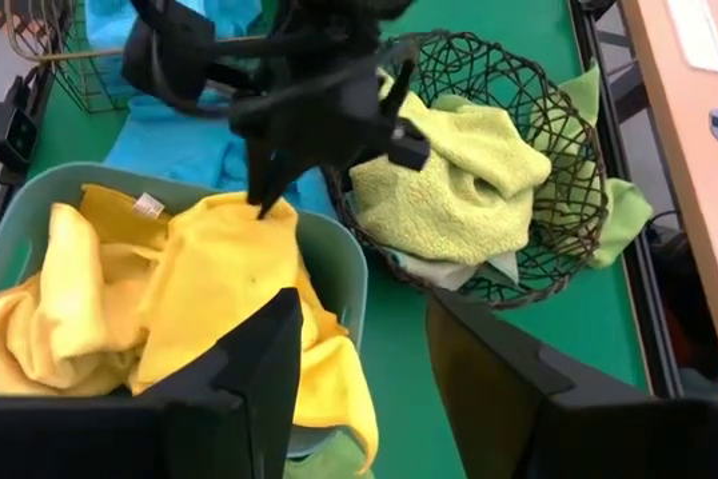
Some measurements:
- If the camera panned left, would the towel at pixel <224, 288>'s distance from the centre of the view grow?
- No.
- If the robot turns its camera a little to the left, does the green towels at pixel <471, 168> move toward the middle of the view?
- No.
